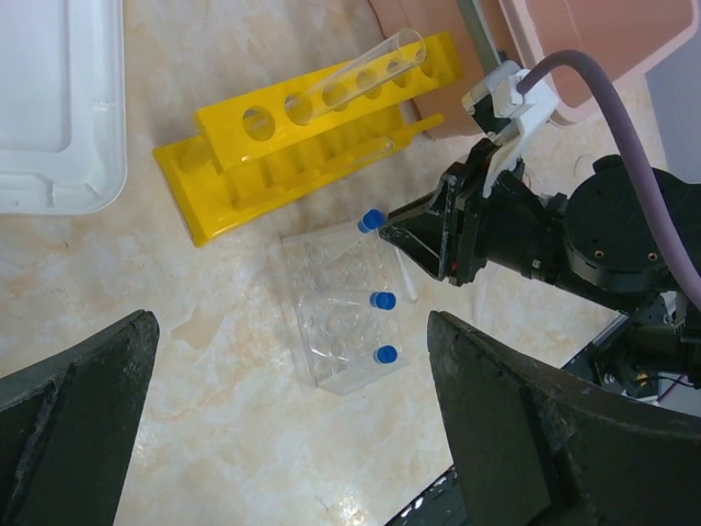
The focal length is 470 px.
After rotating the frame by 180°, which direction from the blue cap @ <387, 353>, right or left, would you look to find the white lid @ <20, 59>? right
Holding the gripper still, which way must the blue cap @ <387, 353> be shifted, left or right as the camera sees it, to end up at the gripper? left
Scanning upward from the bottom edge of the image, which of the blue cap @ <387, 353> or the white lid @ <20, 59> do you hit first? the blue cap
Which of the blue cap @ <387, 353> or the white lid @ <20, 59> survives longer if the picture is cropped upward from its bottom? the white lid
